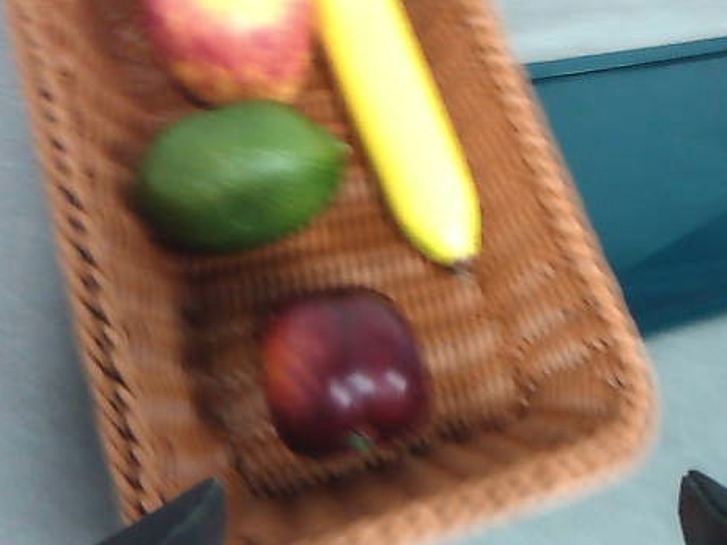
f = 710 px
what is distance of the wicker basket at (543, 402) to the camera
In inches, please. 12.3 in
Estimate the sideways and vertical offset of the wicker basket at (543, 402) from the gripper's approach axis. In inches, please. 1.5 in to the right / 2.8 in down
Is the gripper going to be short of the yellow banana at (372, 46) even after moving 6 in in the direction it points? yes
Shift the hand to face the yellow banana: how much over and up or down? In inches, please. 1.5 in to the left / 2.9 in up
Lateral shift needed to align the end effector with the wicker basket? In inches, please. 1.5 in to the right
